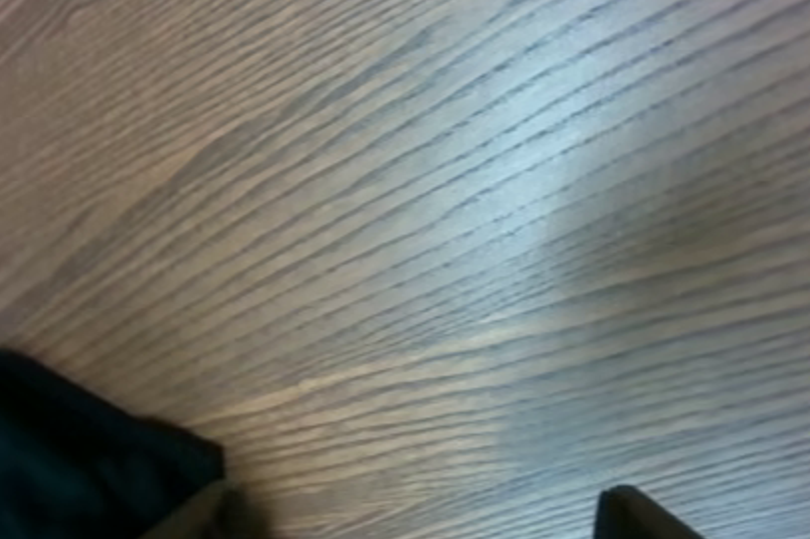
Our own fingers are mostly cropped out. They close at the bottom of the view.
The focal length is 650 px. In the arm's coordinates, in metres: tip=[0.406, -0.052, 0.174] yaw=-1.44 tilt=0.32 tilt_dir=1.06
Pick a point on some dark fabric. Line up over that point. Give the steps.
Dark fabric: pixel (42, 476)
Going straight down, the gripper lands at: (536, 266)
Offset right in the image ≈ -0.241 m
Offset up in the image ≈ -0.120 m
Image right, in the arm's axes = (cos(yaw), sin(yaw)) = (cos(-1.44), sin(-1.44)) = (0.130, -0.991)
Image up, in the arm's axes = (-sin(yaw), cos(yaw)) = (0.991, 0.130)
Move = offset right × image right + offset up × image up = -0.241 × (0.130, -0.991) + (-0.120) × (0.991, 0.130) = (-0.150, 0.223) m
Target = tip + move = (0.406, -0.052) + (-0.150, 0.223) = (0.256, 0.171) m
Distance to move = √((-0.150)² + 0.223²) = 0.269 m
Already lined up (within 0.02 m)? 0.269 ≥ 0.02, so no
